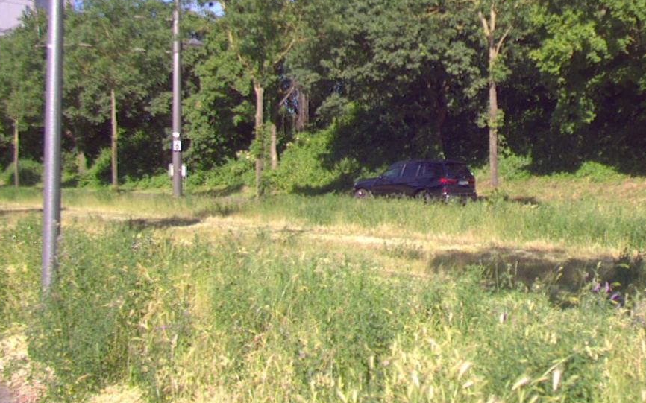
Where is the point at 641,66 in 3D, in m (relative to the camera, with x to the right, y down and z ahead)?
(12.03, -4.93, 26.56)

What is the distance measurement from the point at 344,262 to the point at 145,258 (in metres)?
2.55

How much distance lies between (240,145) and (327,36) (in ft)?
94.3

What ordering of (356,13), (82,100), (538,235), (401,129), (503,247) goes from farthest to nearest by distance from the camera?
(82,100)
(401,129)
(356,13)
(538,235)
(503,247)

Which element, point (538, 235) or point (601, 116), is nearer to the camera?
point (538, 235)

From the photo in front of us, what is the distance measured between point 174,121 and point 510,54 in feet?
79.3

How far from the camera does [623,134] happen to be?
3211cm

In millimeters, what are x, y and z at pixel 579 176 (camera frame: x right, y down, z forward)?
(10825, -990, 30289)

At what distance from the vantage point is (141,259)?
8.56 meters

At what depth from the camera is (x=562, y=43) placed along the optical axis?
25.2 meters

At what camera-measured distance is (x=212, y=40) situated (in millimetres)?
46146

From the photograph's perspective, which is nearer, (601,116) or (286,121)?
(601,116)

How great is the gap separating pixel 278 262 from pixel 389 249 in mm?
1699

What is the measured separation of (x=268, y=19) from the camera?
25.0m

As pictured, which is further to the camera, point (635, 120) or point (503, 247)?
point (635, 120)

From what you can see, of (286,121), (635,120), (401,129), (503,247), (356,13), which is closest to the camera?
(503,247)

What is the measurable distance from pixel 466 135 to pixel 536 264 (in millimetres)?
30713

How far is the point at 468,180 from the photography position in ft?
79.1

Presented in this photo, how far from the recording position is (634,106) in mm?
32934

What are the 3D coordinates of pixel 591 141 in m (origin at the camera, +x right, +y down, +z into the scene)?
(11.96, -2.55, 31.85)

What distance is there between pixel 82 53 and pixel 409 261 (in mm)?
24418

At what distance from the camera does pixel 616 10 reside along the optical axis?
29.0 m

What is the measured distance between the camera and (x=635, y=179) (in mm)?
28220
